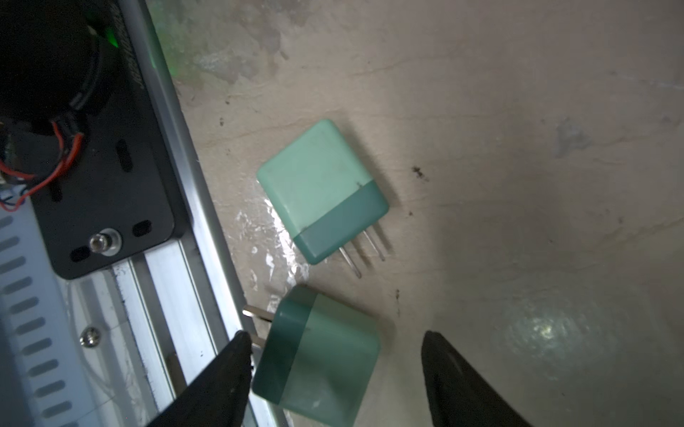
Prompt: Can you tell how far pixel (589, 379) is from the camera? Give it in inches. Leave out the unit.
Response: 4

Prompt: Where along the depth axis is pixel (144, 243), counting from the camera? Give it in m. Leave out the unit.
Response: 0.12

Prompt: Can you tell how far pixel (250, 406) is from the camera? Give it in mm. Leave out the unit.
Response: 127

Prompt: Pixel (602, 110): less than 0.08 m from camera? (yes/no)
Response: no

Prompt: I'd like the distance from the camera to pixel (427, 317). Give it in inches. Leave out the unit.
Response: 5

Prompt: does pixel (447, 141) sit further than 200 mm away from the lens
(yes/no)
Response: no

